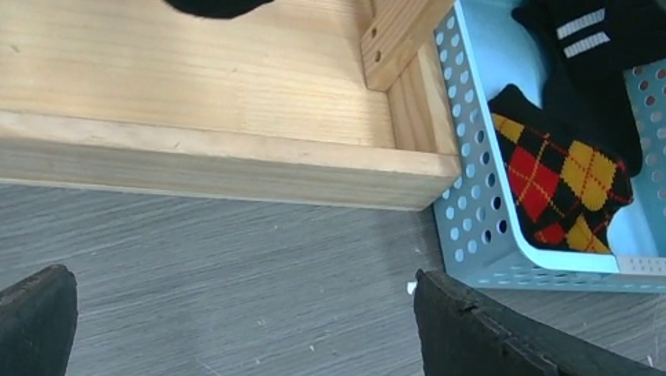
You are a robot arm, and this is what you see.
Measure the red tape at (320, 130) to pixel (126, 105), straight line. I can't answer that: there isn't a red tape in the photo.
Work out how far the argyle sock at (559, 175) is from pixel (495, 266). That's roughly 3.8 in.
